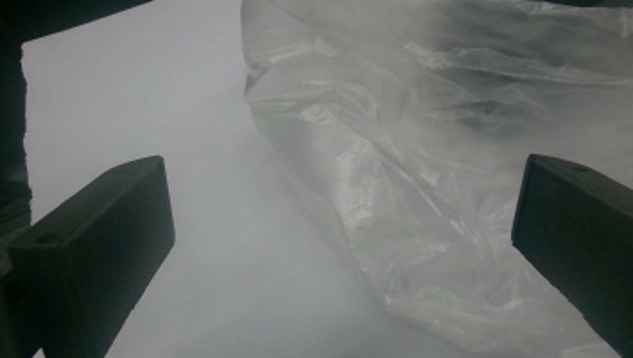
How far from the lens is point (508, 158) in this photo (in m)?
0.149

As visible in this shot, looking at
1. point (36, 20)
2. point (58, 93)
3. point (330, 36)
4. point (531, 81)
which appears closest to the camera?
point (531, 81)

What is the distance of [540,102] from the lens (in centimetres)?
12.0

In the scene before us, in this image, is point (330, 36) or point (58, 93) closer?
point (330, 36)

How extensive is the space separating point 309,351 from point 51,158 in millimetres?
186

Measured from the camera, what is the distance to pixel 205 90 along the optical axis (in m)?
0.248

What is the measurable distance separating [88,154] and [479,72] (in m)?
0.203

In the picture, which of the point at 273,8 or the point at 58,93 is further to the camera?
the point at 58,93

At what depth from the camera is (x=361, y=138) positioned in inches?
5.52

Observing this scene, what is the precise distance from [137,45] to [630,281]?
1.111 feet

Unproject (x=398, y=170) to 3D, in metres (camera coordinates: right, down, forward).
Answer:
(0.029, -0.003, 0.134)

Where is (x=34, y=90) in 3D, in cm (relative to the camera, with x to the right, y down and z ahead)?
(-20.5, -6.5, 28.0)

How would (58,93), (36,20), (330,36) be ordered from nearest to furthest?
(330,36) < (58,93) < (36,20)

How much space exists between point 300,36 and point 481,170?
88mm

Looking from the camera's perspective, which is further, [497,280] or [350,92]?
[350,92]

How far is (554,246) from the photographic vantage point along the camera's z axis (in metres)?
0.084

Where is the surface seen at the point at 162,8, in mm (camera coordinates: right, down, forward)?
(-145, -162, 365)

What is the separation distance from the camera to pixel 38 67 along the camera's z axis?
1.013 feet

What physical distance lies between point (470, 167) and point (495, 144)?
14mm

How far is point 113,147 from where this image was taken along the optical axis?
217mm

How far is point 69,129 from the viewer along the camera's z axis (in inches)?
9.32

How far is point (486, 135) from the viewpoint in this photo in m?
0.140
